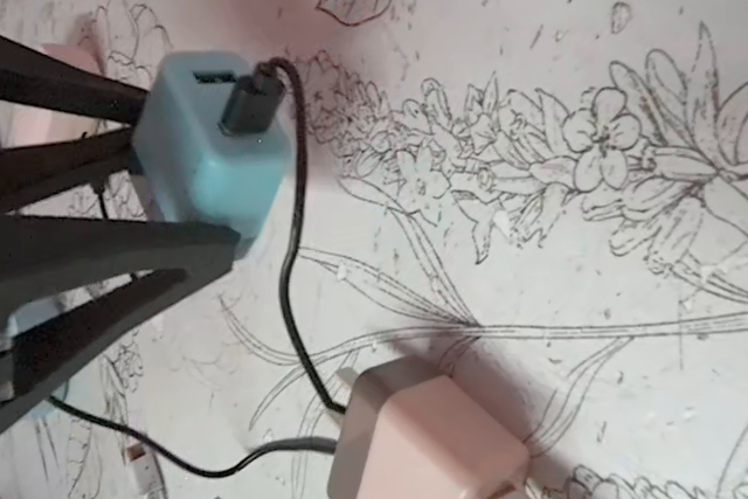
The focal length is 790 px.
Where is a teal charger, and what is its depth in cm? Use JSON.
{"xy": [214, 171], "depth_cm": 20.1}
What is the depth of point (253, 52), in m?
0.28
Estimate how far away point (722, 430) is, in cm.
16.7
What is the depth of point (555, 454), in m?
0.20
